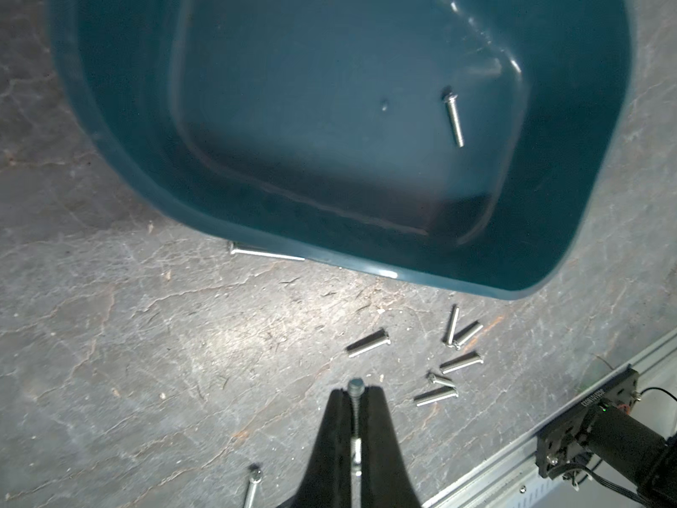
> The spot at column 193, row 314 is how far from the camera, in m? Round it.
0.16 meters
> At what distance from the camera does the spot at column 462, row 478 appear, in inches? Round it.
12 inches
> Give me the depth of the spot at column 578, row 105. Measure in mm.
176 millimeters
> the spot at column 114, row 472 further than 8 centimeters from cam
yes
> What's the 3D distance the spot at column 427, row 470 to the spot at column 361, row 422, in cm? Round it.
25 centimeters
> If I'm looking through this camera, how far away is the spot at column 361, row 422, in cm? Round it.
8 centimeters
